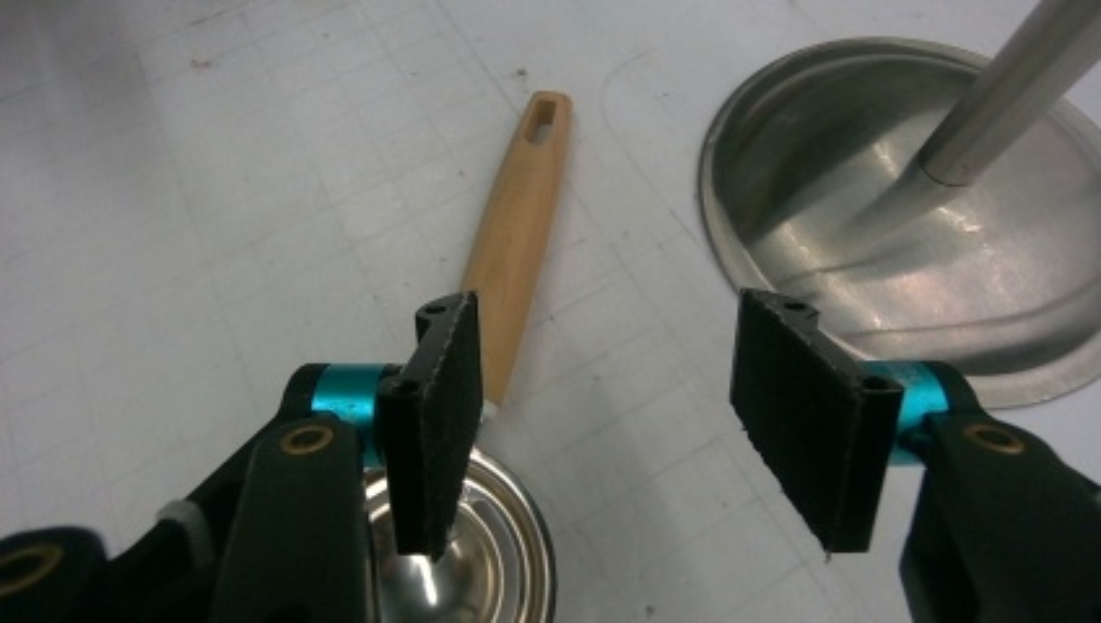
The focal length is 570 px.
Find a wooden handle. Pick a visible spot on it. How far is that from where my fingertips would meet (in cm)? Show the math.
Where the fingertips would meet: pixel (594, 343), depth ≈ 11.2 cm
Wooden handle: pixel (515, 229), depth ≈ 17.7 cm
Ahead = object depth − fingertip depth = 17.7 − 11.2 = 6.5 cm
Right of the fingertips ≈ -2.0 cm
Down from the fingertips ≈ -3.2 cm
Straight-line distance = √(ahead² + right² + down²) = √(6.5² + (-2.0)² + (-3.2)²) = 7.5 cm
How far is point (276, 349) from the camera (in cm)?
18.4
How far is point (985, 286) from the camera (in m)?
0.170
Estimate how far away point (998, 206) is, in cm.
17.8
